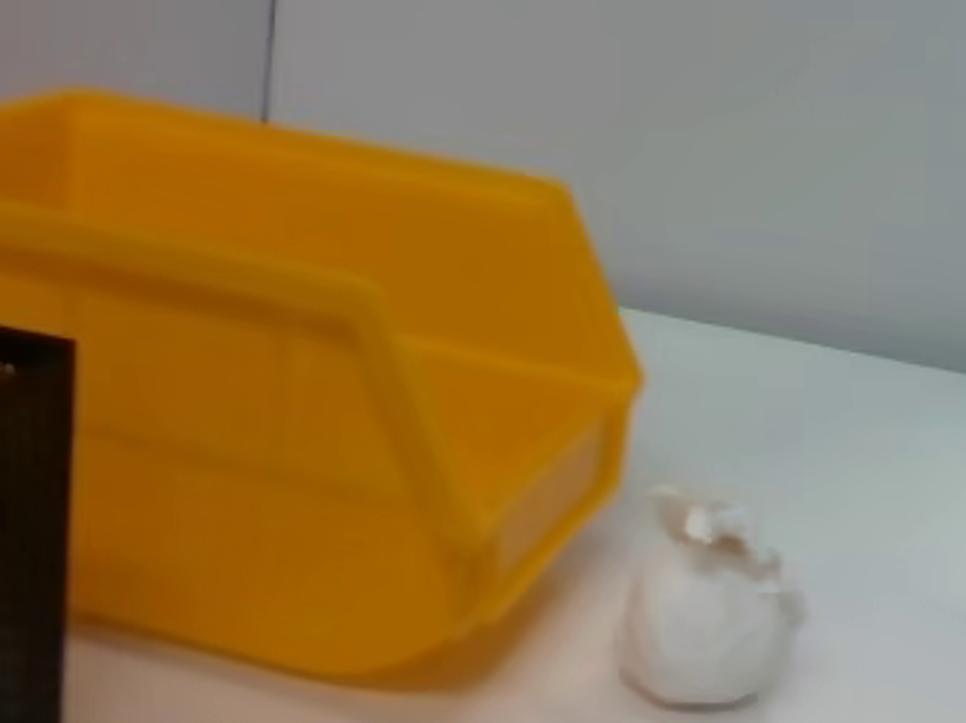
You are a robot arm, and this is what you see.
Question: In a 1x2 grid whose cells are indexed by increasing x, which cell contains the paper ball, column 1 or column 0?
Answer: Column 1

Question: Scanning this image right to left, as in Arabic, would you reach the paper ball after or before the centre?
Answer: Before

